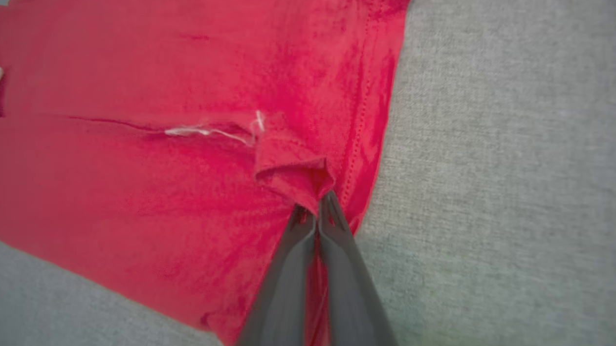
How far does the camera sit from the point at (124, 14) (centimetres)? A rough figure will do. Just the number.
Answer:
17
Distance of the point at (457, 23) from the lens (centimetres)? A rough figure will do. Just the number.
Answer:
11
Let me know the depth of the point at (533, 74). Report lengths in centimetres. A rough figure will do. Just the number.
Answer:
10
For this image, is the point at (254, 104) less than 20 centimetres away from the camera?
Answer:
yep
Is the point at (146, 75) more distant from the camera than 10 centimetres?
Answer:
yep
